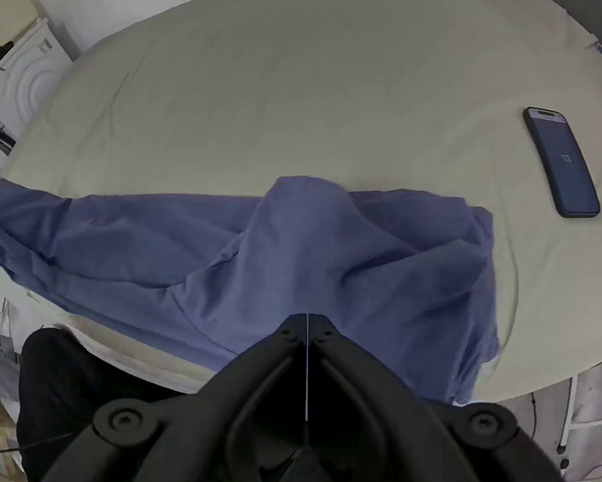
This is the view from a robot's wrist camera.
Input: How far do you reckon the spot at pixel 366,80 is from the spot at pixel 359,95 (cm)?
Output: About 3.2 cm
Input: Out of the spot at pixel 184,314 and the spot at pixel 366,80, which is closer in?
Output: The spot at pixel 184,314
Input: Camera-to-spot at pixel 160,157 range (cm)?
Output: About 29.7 cm
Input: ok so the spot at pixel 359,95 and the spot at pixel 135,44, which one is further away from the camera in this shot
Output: The spot at pixel 135,44
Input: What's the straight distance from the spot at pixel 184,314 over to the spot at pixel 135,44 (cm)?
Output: About 87.1 cm
